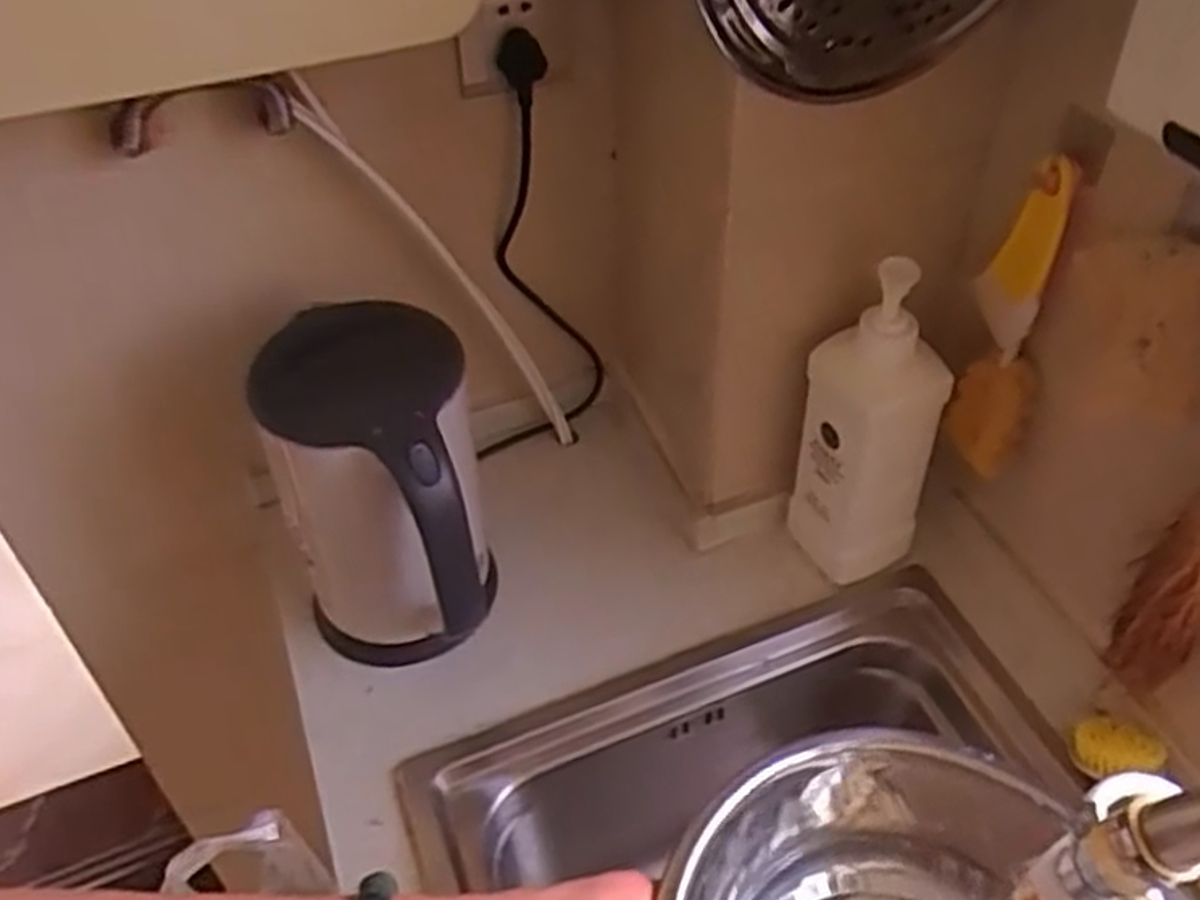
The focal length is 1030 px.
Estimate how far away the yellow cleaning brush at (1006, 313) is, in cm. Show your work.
Edge pixels: (1057, 153), (985, 478)
Actual size parallel to the image plane ≈ 23.7 cm
Size in the image = √((1057 - 985)² + (478 - 153)²) = 333 px
Depth = focal length · actual size / size in the image = 1030 · 23.7 / 333 = 73.3 cm
